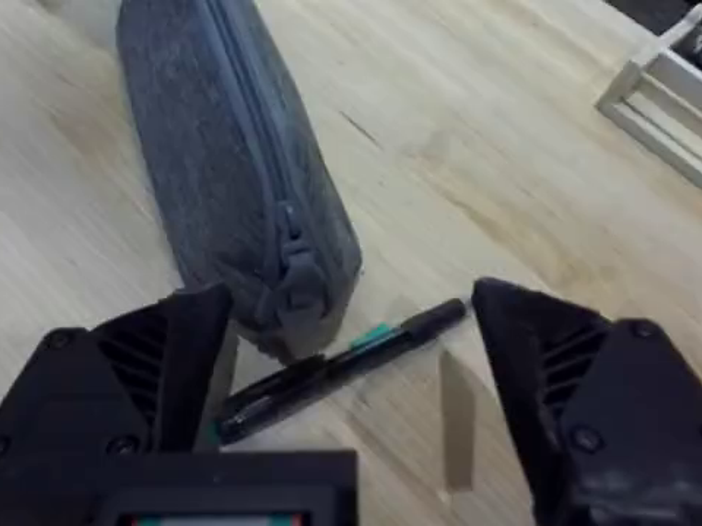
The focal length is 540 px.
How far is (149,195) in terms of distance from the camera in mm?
265

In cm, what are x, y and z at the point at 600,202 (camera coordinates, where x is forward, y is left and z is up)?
(33.6, -15.7, 3.8)

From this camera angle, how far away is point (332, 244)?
19.5 cm

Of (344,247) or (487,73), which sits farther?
(487,73)

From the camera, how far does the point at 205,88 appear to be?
0.20 metres

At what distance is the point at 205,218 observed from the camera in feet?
0.69

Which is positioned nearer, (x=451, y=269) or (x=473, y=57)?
(x=451, y=269)

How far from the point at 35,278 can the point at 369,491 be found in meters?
0.17

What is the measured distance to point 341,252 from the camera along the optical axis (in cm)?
20.2

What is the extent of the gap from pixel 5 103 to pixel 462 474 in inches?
11.36

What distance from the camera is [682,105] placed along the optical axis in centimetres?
37.3

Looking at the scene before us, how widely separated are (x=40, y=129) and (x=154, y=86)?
0.268ft

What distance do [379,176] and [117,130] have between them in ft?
0.47

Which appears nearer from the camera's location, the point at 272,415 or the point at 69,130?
the point at 272,415

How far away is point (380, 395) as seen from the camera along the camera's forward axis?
9.34 inches

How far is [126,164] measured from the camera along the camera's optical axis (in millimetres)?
271

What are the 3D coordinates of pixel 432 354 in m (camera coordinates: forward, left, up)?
(0.253, -0.038, -0.043)

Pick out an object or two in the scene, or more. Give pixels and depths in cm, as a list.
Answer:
- dark pen (342,367): 23.1 cm
